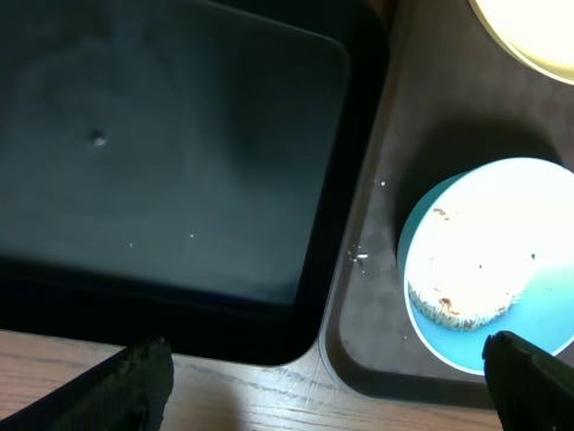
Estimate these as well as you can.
Operator check: the black tray near (x=294, y=53) left or right of TCP? Left
How far forward until the jaws are level with the black tray near (x=294, y=53), in centimetres? 16.0 cm
